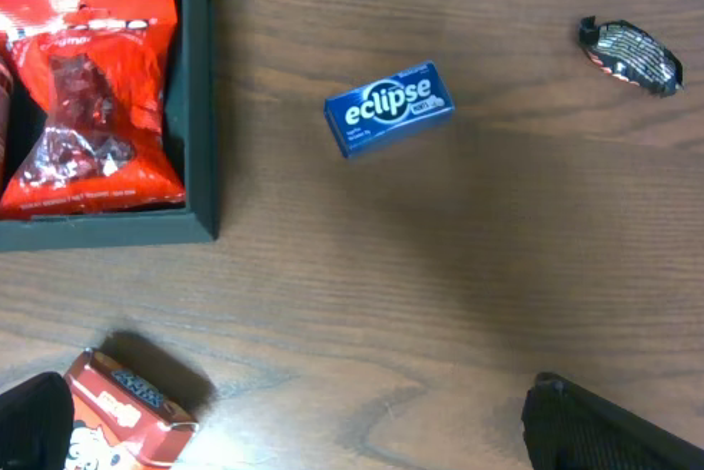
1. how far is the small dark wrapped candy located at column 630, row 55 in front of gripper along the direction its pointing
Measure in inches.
about 10.6 inches
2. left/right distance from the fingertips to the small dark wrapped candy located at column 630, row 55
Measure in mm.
227 millimetres to the right
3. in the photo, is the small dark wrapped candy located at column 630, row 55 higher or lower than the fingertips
higher
